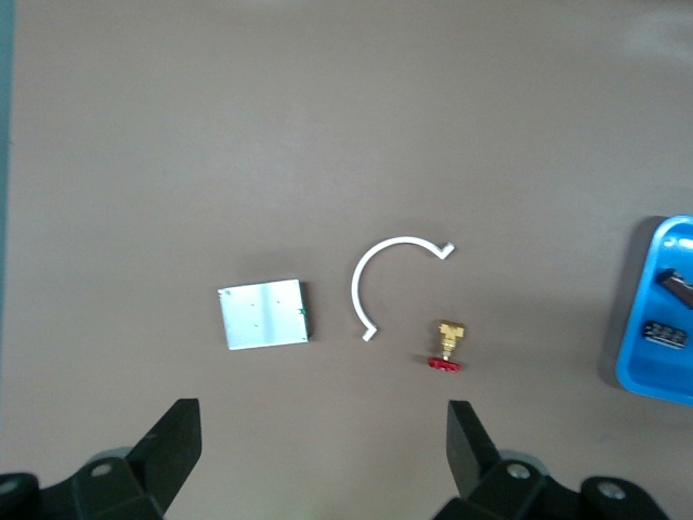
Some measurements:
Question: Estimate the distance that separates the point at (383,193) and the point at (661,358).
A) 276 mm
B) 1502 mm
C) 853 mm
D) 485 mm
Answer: D) 485 mm

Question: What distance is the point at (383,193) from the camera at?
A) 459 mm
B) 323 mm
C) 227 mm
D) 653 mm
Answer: D) 653 mm

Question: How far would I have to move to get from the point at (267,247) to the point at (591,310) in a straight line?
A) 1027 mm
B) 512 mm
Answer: B) 512 mm

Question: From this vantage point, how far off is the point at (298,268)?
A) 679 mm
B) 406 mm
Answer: A) 679 mm

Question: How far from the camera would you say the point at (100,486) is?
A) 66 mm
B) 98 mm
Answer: B) 98 mm

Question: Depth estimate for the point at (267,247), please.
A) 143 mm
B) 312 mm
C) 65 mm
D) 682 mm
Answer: D) 682 mm

